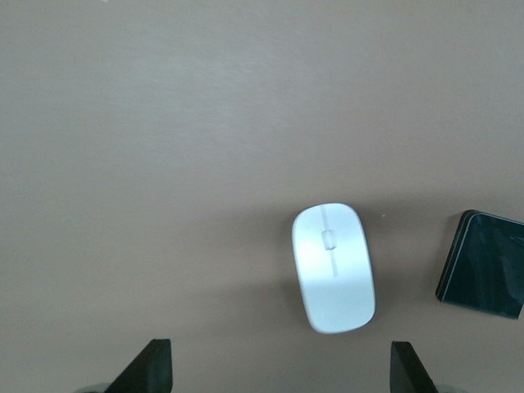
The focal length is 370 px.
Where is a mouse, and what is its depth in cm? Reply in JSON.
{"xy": [328, 240], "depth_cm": 30.3}
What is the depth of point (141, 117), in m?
0.294
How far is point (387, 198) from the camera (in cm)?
31.6
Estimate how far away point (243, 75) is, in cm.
29.3
